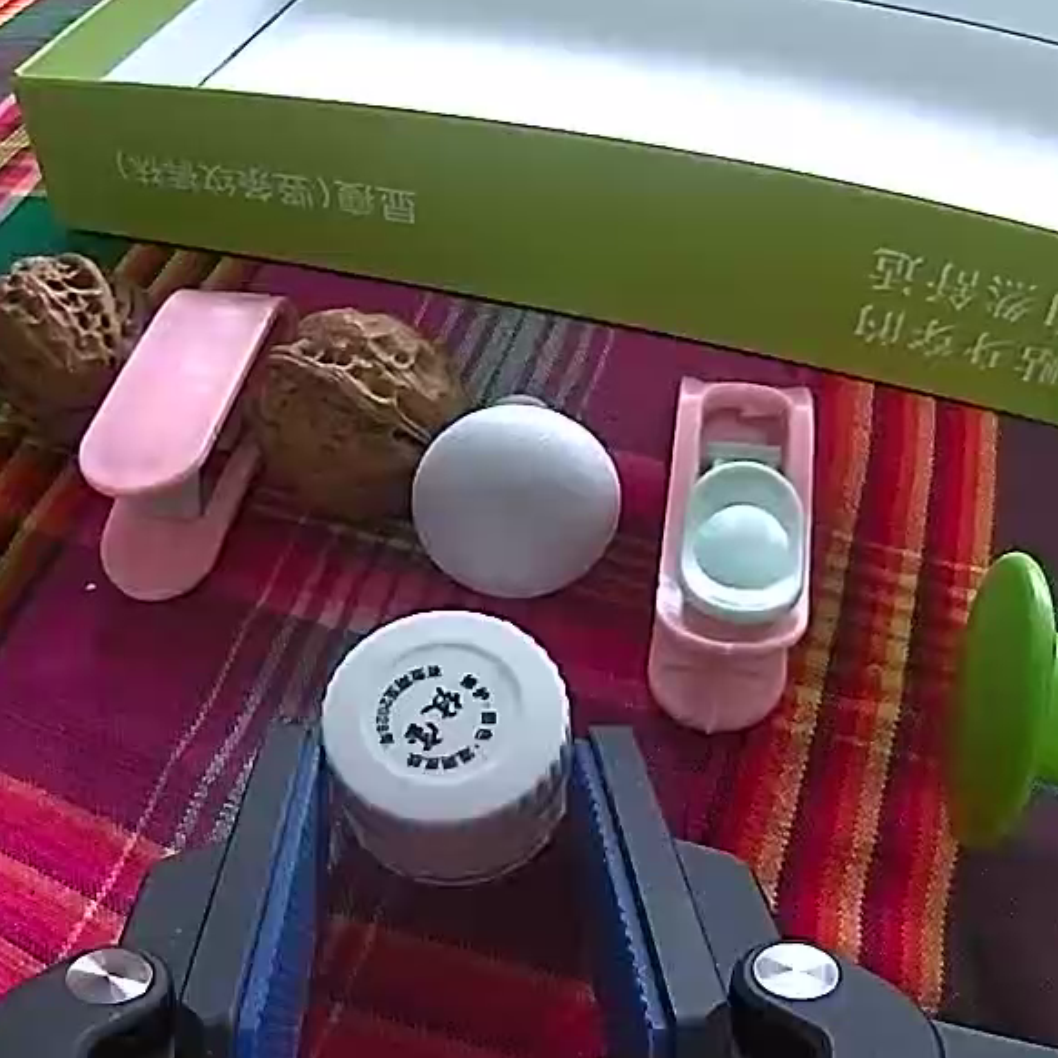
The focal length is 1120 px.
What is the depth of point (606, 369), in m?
0.176
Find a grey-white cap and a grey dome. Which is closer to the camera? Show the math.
Grey-white cap: pixel (444, 737), depth ≈ 11.5 cm
Grey dome: pixel (511, 495), depth ≈ 13.6 cm
Depths: 11.5 < 13.6
Closer: grey-white cap
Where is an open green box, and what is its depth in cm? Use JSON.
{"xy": [626, 246], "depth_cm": 16.6}
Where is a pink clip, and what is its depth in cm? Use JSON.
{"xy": [179, 437], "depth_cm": 14.2}
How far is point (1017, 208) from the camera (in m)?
0.194
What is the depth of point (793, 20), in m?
0.247
